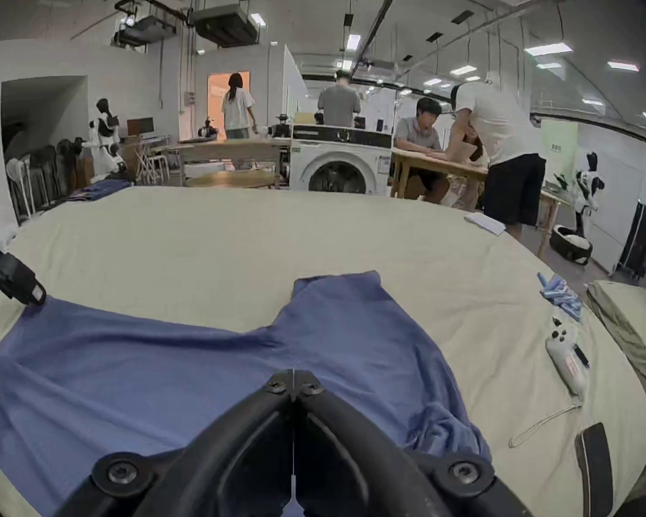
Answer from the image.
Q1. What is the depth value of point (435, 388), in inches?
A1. I'd estimate 9.2in.

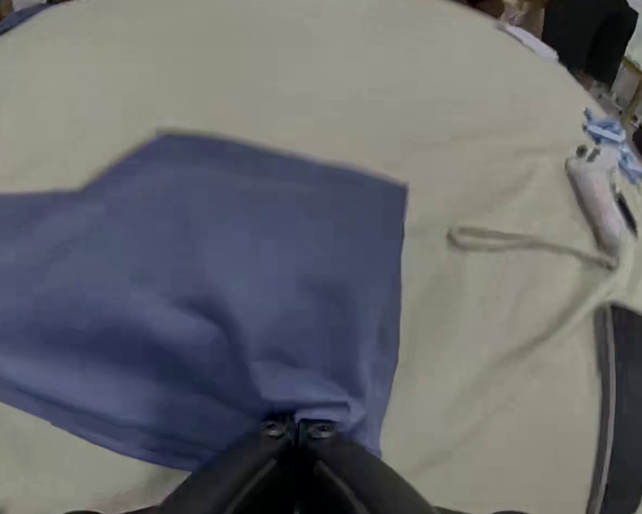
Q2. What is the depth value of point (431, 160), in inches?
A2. I'd estimate 8.7in.

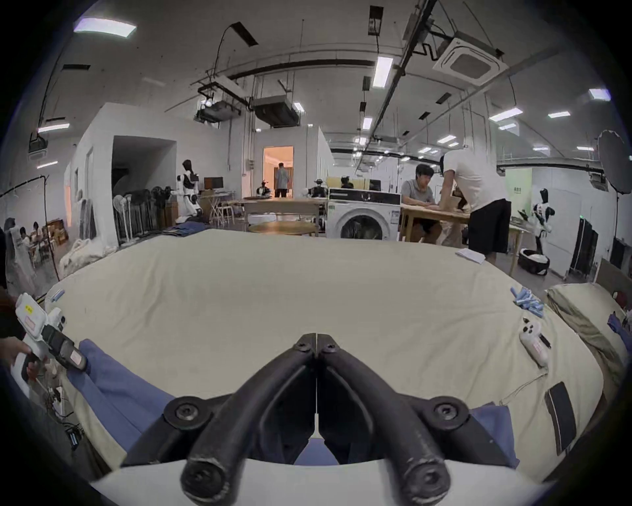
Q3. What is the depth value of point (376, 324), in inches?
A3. I'd estimate 13.8in.

